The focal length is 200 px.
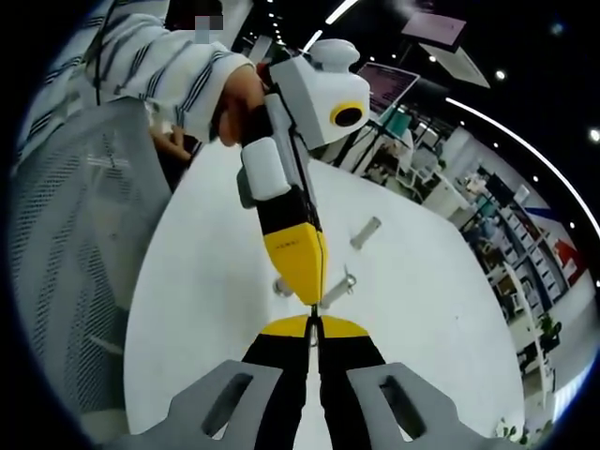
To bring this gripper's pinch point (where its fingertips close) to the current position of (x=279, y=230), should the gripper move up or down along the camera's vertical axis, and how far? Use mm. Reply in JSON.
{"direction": "up", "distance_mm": 61}

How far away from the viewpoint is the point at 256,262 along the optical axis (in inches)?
9.32

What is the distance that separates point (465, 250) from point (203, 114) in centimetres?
102.3

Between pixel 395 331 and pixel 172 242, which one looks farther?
pixel 395 331

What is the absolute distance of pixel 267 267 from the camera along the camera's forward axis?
240 mm

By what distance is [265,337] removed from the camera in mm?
79

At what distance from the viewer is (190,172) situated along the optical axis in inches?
11.46

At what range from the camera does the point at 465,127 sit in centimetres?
375.8

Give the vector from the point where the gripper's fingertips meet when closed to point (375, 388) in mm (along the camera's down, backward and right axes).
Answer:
(-14, 82, 16)

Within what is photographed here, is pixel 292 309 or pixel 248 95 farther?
pixel 292 309

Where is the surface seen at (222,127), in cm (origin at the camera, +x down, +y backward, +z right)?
(-8.1, -13.4, -6.9)

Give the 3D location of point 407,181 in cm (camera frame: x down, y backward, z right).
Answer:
(-69.9, -259.5, 143.2)

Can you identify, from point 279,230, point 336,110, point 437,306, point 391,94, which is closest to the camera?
point 279,230

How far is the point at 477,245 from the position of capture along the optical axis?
9.657ft

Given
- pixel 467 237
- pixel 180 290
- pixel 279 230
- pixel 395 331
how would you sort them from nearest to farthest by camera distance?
pixel 279 230 → pixel 180 290 → pixel 395 331 → pixel 467 237

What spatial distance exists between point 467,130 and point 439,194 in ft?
10.612

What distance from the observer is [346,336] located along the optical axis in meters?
0.083

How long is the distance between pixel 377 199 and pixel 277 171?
0.506 metres

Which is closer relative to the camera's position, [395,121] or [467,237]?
[395,121]

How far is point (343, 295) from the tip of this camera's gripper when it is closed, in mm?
145

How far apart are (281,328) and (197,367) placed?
0.120 meters

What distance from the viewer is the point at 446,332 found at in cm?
29.3

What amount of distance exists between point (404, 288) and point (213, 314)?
317mm

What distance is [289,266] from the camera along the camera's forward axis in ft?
0.343

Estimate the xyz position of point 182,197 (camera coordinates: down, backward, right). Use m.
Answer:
(-0.047, -0.248, -0.187)

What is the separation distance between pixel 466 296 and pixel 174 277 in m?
0.684

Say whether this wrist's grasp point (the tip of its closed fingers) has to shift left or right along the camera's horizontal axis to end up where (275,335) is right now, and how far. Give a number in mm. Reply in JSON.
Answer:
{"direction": "left", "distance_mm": 20}
